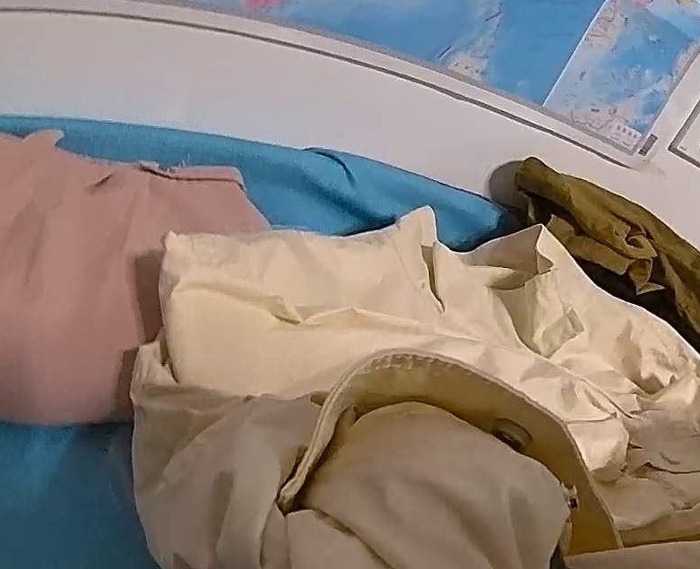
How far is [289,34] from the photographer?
0.41 metres

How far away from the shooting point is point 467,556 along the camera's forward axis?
8.3 cm

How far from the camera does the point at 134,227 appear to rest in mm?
316

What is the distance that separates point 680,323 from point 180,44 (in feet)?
1.75

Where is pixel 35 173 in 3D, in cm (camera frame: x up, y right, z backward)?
(9.2, -23.4, -35.5)

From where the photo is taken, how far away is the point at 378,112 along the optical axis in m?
0.47

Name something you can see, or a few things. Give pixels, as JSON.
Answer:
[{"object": "large cream coat", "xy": [461, 389]}]

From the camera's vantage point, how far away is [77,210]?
1.012ft

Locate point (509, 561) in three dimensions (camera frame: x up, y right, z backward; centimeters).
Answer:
(-4.8, 2.7, -8.3)

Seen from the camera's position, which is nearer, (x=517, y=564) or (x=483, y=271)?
(x=517, y=564)

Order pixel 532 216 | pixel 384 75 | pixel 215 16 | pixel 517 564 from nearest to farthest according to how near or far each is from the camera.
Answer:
pixel 517 564 → pixel 215 16 → pixel 384 75 → pixel 532 216

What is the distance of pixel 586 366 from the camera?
1.336 feet

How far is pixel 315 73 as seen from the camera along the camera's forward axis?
439mm

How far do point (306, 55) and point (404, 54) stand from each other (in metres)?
0.08

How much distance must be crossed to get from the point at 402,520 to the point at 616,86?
517 millimetres

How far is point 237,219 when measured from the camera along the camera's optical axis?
0.38 m

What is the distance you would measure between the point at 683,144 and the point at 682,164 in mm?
28
